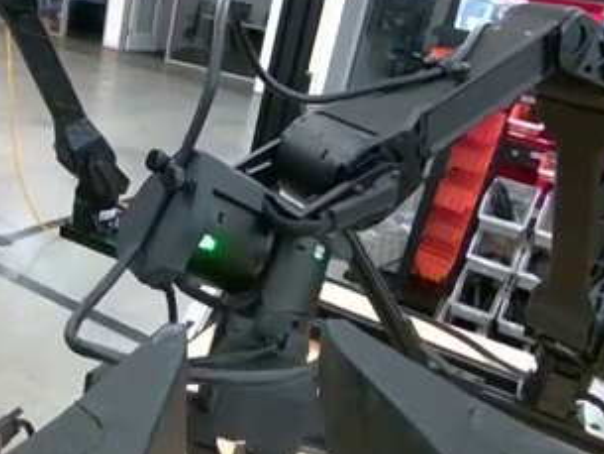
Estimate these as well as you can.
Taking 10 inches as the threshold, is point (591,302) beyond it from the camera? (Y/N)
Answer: Y.
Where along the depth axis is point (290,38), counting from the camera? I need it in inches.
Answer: Approx. 28.9 inches.
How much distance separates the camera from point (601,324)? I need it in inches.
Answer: Approx. 26.0 inches.
